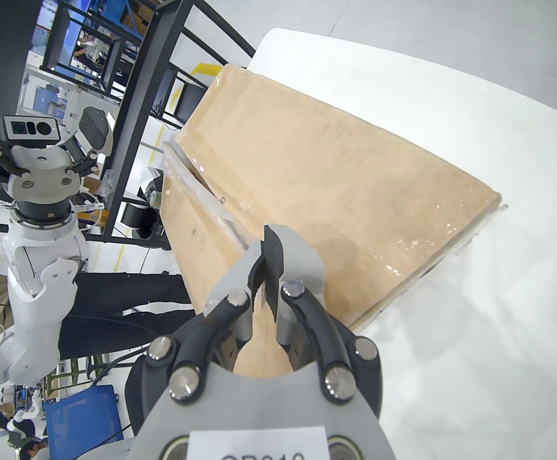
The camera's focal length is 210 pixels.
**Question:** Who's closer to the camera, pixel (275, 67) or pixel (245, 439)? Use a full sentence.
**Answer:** The nearer to the camera, of pixel (275, 67) and pixel (245, 439), is pixel (245, 439).

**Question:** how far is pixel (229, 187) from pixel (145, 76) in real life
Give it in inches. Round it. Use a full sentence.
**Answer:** A string stretched from pixel (145, 76) to pixel (229, 187) would measure 26 inches.

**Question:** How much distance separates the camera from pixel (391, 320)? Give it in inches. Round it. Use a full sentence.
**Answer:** Pixel (391, 320) sits 10 inches from the camera.

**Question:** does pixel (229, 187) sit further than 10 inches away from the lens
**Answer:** nope

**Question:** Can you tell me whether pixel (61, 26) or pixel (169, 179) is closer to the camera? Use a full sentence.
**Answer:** Of the two, pixel (61, 26) and pixel (169, 179), the one nearest the camera is pixel (169, 179).

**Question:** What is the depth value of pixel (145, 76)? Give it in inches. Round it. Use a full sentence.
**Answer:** The depth of pixel (145, 76) is 24 inches.

